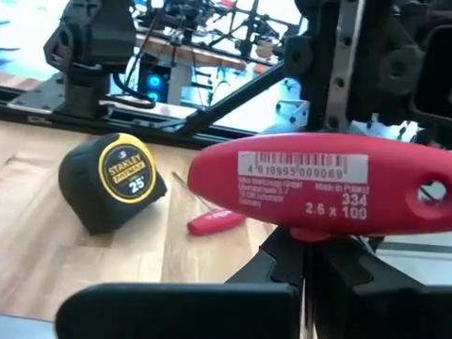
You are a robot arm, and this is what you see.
In this photo, the way the red handle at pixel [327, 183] must go, left or right, to reach the tape measure is left.
Pushing the tape measure to the red handle moves it, in depth from the camera, closer
